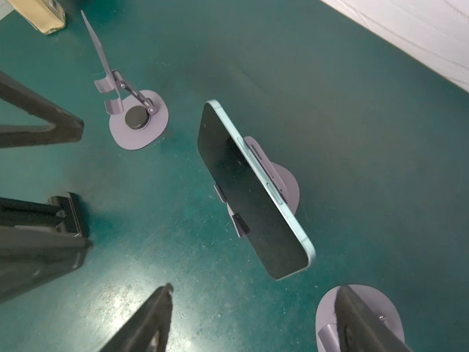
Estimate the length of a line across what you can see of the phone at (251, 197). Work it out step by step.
Physical size: about 14.4 cm
Edge pixels: (201, 119), (298, 271)
Apparent size = sqrt((298 - 201)^2 + (271 - 119)^2) = 180 px
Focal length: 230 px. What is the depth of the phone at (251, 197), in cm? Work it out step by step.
Depth = focal length * physical size / apparent size = 230 * 14.4 / 180 = 18.4 cm
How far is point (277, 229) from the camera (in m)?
0.17
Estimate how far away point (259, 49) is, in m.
0.34
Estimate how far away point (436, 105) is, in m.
0.29
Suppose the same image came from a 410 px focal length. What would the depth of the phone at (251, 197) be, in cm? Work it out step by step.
Depth = focal length * physical size / apparent size = 410 * 14.4 / 180 = 32.8 cm
